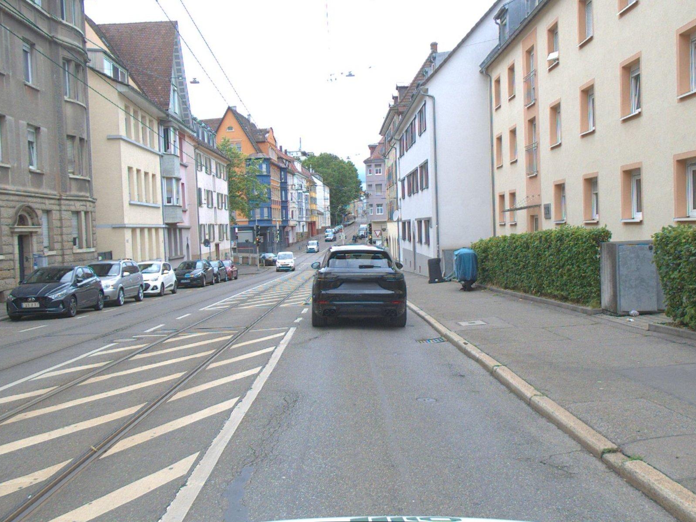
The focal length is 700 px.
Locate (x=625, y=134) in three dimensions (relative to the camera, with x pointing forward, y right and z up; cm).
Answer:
(1844, 737, 321)

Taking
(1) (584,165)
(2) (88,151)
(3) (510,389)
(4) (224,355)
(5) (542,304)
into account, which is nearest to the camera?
(3) (510,389)

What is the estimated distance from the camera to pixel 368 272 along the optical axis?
44.8 feet

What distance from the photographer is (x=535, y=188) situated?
2725cm

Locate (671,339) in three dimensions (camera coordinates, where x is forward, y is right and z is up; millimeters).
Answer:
(9715, 4538, -1046)

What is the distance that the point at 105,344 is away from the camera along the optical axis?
13426mm

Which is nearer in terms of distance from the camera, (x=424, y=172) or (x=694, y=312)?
(x=694, y=312)

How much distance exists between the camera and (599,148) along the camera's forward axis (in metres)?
20.2

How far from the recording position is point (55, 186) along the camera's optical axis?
30558mm

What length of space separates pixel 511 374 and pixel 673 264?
3.76 meters

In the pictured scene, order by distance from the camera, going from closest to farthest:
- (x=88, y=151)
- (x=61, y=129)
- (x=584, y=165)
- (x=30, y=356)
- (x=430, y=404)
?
(x=430, y=404) < (x=30, y=356) < (x=584, y=165) < (x=61, y=129) < (x=88, y=151)

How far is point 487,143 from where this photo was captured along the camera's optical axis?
35.1 metres

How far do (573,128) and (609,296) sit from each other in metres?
10.6

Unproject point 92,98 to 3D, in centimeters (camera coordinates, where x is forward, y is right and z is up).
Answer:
(3813, -1369, 832)

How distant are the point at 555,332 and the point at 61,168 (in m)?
25.6

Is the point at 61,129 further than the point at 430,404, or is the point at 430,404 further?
the point at 61,129

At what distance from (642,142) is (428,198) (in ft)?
64.4

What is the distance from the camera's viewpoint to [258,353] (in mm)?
11048

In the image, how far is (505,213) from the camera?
33.3m

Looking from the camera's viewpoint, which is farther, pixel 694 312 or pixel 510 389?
pixel 694 312

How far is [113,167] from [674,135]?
3031 centimetres

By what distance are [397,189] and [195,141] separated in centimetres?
1691

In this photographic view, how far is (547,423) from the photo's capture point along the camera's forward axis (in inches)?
242
